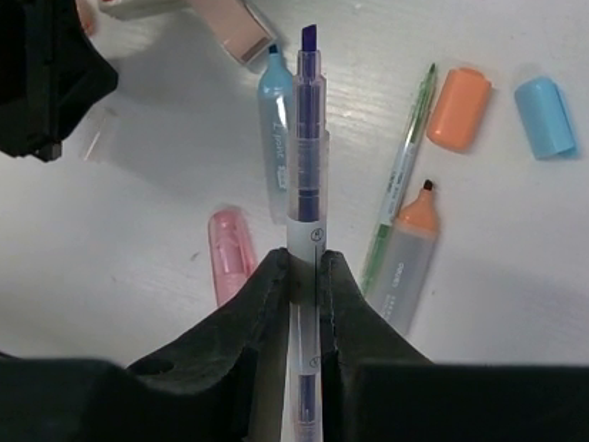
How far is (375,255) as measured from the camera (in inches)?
12.54

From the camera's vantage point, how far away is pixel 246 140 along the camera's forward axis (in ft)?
1.10

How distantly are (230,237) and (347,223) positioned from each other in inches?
2.74

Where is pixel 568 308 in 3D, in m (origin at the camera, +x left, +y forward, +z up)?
(-0.150, 0.299, -0.048)

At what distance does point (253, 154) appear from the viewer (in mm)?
335

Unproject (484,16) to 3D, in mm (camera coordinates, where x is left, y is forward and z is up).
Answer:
(-104, 295, 112)

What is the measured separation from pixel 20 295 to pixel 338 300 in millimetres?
338

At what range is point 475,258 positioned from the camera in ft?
1.01

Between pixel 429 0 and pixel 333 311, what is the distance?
0.831 ft

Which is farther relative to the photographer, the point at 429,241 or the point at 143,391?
the point at 429,241

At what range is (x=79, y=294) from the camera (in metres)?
0.37

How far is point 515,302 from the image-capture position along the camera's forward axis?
0.31 m

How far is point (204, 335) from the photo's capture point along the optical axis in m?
0.09

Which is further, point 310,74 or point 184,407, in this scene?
point 310,74

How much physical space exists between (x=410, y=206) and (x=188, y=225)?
13.6 centimetres

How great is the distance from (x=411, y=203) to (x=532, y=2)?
127 mm

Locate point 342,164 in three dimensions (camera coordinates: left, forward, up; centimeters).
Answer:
(-2.8, 32.2, 3.3)

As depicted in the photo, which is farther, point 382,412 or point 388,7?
point 388,7

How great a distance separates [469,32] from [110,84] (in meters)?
0.21

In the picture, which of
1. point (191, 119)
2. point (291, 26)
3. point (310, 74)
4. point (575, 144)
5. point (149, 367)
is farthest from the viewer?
point (191, 119)

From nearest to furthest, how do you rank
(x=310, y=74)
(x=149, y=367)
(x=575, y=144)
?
(x=149, y=367)
(x=310, y=74)
(x=575, y=144)

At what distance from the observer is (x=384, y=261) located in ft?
1.04

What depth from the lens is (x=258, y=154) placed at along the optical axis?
0.33 m
